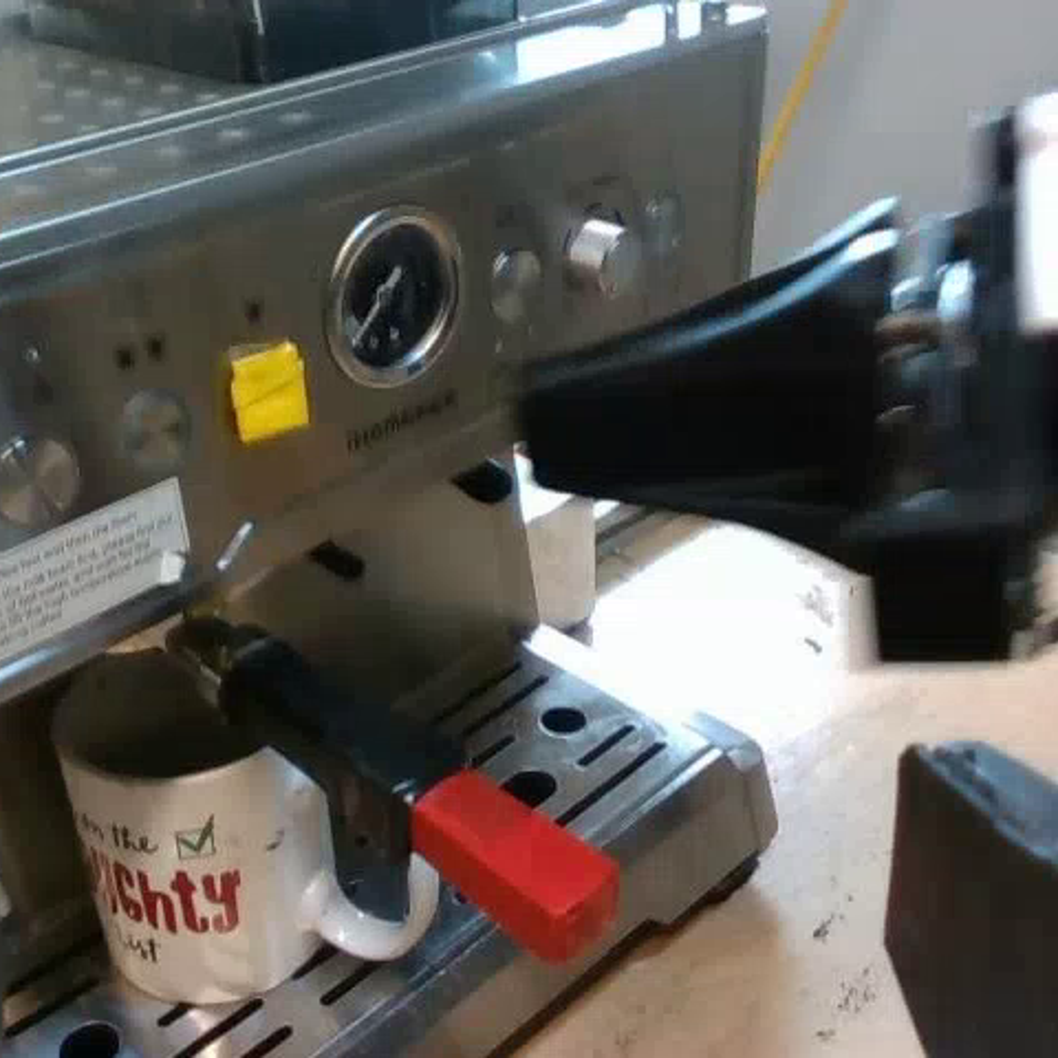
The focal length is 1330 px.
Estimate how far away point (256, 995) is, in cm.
43.1
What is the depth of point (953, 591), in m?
0.171
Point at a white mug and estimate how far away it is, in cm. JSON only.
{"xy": [181, 882], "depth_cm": 40.2}
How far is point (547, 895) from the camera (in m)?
0.278
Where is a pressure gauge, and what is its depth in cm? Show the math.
Position in the image: (393, 294)
Edge pixels: (387, 387), (398, 209)
Size in the image = sqrt((398 - 387)^2 + (387 - 209)^2) = 178 px
Actual size ≈ 4.4 cm
Depth = focal length * actual size / size in the image = 1330 * 4.4 / 178 = 32.9 cm
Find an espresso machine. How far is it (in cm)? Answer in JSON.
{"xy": [126, 331], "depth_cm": 28.0}
